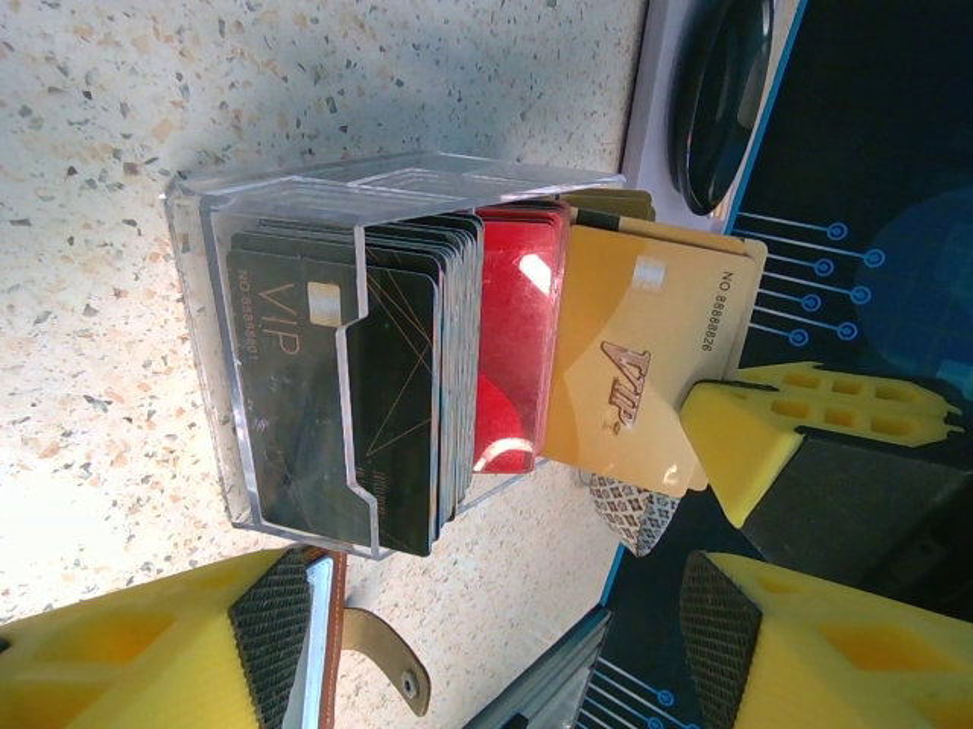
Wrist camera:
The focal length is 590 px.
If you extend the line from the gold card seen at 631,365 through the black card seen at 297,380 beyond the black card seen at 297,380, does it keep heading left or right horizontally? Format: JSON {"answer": "left"}
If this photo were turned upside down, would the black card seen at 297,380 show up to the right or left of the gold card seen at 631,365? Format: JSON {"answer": "right"}
